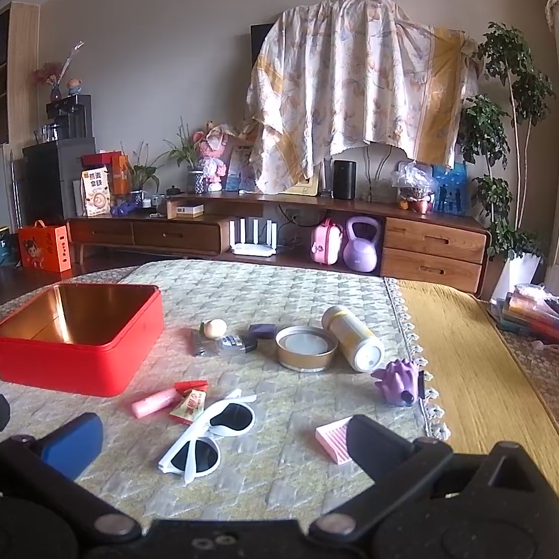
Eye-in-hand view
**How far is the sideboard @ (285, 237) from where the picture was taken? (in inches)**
83.4

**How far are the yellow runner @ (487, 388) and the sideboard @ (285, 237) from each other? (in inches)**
72.3

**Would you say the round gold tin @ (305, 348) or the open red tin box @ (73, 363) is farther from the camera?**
round gold tin

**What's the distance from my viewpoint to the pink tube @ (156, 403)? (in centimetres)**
36.8

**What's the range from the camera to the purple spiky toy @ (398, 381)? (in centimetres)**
34.6

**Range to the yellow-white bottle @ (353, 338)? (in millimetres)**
425

